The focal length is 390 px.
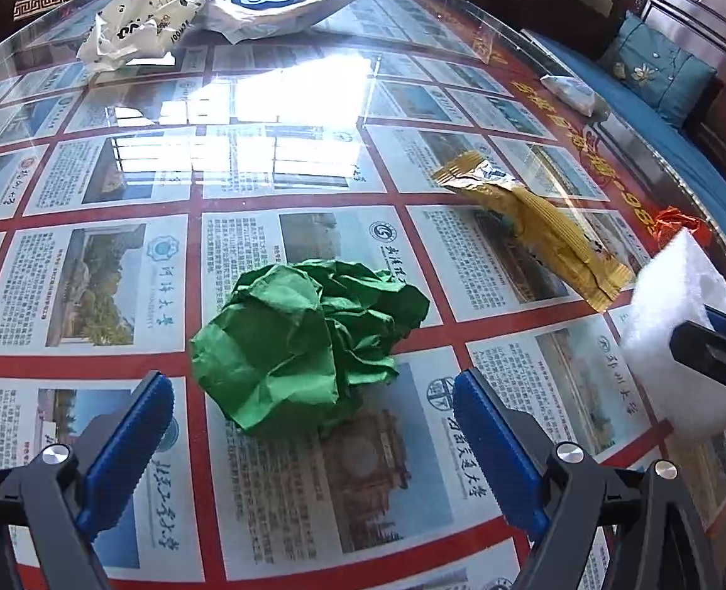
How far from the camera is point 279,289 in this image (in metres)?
0.11

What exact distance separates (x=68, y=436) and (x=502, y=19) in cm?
170.8

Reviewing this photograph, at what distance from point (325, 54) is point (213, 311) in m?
0.29

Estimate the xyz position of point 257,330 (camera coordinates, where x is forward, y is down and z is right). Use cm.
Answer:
(11.0, 1.1, -3.1)

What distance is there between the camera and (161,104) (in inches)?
8.54

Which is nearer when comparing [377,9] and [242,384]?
[242,384]

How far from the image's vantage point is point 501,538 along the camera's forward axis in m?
0.11

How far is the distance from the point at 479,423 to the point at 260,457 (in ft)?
0.23

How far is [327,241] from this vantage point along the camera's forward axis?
0.17 meters

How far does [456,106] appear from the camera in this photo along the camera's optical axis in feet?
0.97

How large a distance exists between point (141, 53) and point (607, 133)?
20.13 inches

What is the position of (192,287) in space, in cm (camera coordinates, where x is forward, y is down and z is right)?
(14.4, -0.2, -6.8)

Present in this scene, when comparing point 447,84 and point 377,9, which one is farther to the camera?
point 377,9

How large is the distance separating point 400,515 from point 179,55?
37.3 centimetres

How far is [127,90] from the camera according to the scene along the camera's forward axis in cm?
22.3

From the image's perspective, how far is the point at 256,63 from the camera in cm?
27.9

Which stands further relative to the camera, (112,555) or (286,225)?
(286,225)

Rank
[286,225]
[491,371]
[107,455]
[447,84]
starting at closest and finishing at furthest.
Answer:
[107,455] < [491,371] < [286,225] < [447,84]

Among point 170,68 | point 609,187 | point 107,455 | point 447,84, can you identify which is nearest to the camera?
point 107,455

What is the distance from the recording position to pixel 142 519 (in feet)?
0.30

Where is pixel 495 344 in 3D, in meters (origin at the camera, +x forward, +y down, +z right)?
(0.161, 0.022, 0.058)

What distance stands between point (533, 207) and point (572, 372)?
8.3cm

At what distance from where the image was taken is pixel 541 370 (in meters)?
0.16
